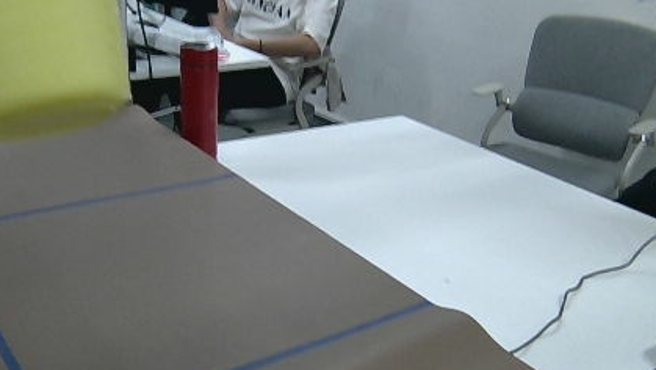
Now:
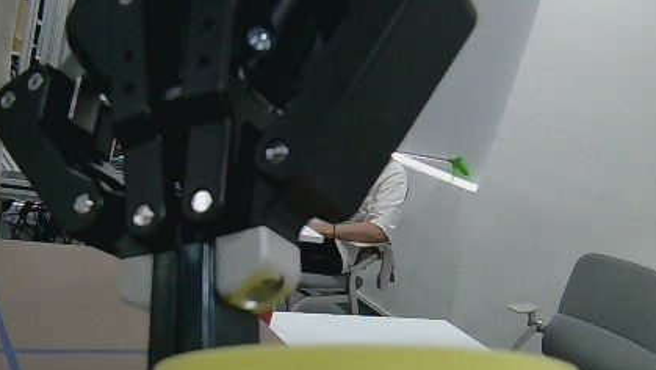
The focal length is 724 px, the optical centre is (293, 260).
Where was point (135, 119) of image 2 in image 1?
out of view
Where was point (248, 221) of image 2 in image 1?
moved
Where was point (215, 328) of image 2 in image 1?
moved
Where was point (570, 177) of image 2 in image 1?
out of view
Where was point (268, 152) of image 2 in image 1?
moved
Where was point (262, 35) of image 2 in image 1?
out of view
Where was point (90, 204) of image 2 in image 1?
moved
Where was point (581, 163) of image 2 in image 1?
out of view
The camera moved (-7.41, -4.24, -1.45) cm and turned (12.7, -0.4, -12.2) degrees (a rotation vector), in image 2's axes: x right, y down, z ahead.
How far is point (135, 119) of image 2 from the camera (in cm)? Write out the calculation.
Same point in image 1: out of view, so can't triangulate
Depth by eye ≈ 17.9 cm
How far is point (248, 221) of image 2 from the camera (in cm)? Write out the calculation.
Same point in image 1: it moved, so can't triangulate
Depth by eye ≈ 16.6 cm
